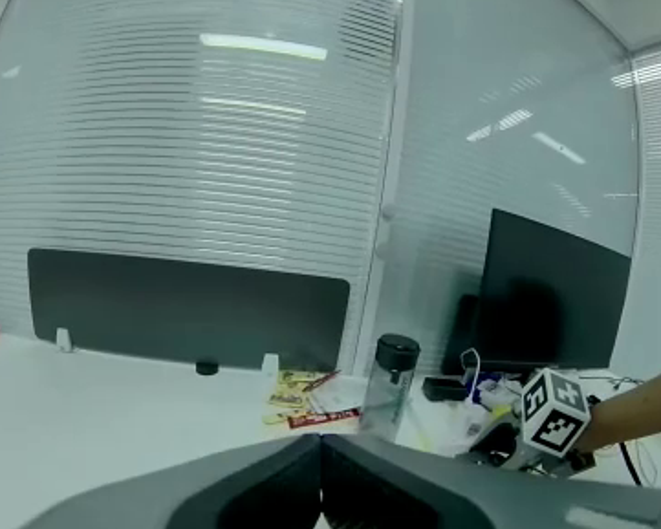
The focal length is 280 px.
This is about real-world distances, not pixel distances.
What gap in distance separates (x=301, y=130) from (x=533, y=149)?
734 mm

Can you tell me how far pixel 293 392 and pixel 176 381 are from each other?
0.261 meters

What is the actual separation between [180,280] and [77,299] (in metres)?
0.279

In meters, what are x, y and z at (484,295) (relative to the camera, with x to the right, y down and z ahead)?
(0.355, 0.065, 0.590)

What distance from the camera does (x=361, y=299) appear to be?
69.5 cm

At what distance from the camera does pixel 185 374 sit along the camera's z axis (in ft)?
1.820

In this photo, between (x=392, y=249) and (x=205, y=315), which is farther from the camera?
(x=392, y=249)

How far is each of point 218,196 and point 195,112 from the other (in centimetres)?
21.5

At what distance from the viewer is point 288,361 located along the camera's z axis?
2.074ft

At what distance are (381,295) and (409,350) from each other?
317mm

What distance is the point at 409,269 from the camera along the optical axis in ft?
2.348

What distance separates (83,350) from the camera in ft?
1.743

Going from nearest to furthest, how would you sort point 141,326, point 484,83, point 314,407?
point 314,407, point 141,326, point 484,83

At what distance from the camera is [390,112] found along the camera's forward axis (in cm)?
66.3

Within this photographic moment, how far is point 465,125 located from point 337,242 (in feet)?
1.646

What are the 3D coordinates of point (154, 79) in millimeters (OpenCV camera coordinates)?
(-417, -465, 550)

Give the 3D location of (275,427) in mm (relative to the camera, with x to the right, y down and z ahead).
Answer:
(-98, 290, 434)

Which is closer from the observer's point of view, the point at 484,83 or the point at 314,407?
the point at 314,407

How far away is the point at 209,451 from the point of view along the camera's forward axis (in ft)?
1.119

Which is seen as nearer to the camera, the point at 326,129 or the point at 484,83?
the point at 326,129

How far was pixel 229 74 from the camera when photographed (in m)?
0.588

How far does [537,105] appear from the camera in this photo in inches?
29.91

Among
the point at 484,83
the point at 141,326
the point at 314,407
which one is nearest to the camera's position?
the point at 314,407
